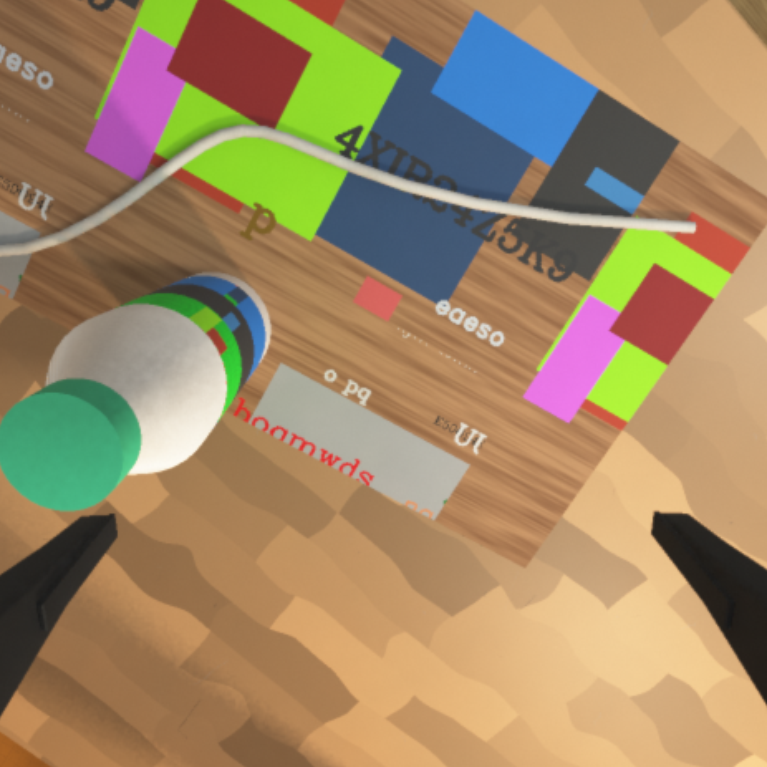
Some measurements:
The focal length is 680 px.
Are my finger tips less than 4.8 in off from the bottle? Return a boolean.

True

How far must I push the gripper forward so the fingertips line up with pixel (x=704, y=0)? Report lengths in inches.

7.5

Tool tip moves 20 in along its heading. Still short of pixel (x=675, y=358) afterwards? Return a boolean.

False

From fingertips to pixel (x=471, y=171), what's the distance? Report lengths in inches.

8.0

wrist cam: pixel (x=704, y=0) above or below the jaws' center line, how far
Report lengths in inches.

5.3 up

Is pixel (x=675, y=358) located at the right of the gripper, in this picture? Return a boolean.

True

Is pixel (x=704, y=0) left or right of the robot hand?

right

